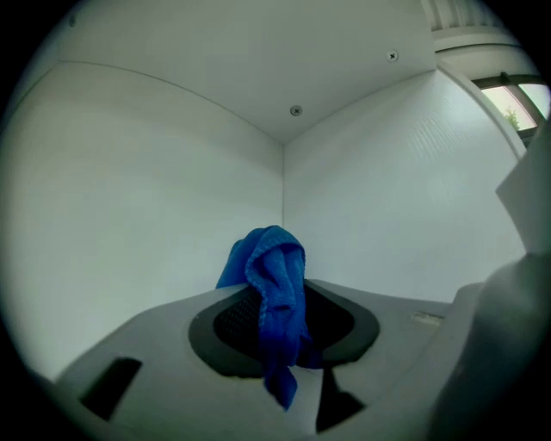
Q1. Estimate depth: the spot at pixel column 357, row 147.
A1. 11.6 cm.

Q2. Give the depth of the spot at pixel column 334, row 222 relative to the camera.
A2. 12.4 cm.

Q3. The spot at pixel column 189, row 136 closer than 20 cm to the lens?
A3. Yes.

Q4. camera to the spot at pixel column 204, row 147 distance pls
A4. 11.1 cm.

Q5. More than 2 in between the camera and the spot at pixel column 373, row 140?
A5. Yes.

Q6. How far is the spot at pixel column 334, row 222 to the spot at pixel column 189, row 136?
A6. 16.9 cm.

